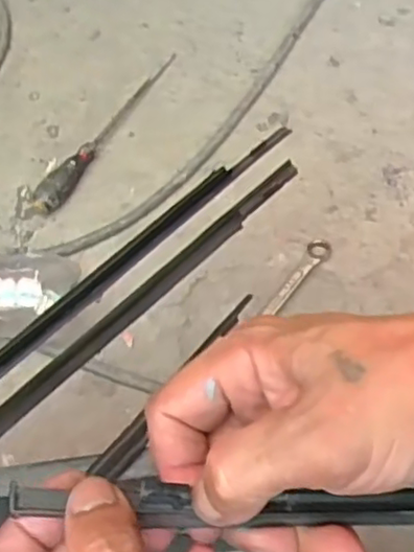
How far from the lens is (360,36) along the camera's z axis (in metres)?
0.93

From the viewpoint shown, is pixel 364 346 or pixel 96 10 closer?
pixel 364 346

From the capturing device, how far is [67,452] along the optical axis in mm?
657

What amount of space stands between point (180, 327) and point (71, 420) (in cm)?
14.7

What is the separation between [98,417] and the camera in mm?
675

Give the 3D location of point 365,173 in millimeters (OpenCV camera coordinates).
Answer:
(192, -125, 817)

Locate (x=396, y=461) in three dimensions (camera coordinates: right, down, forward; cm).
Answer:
(5.6, 5.5, 19.8)

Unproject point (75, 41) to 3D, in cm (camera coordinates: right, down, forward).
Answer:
(-18.3, -32.8, 93.9)

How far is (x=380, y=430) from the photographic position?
0.649ft

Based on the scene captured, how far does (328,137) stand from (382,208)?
0.13 metres

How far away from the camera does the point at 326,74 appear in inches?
35.62

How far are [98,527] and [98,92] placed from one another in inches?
30.28

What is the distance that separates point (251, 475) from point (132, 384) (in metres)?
0.49

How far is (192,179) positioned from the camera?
809 mm

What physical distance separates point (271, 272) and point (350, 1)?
0.45 metres

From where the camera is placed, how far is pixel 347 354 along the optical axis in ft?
0.69

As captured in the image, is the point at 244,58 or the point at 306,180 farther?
the point at 244,58

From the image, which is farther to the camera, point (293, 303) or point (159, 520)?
point (293, 303)

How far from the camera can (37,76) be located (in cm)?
91.3

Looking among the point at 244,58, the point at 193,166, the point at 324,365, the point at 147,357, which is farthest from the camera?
the point at 244,58

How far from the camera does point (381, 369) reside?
20.5 cm

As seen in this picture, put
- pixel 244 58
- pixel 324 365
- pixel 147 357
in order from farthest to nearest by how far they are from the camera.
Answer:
pixel 244 58 > pixel 147 357 > pixel 324 365

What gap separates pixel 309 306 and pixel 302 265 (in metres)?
0.05
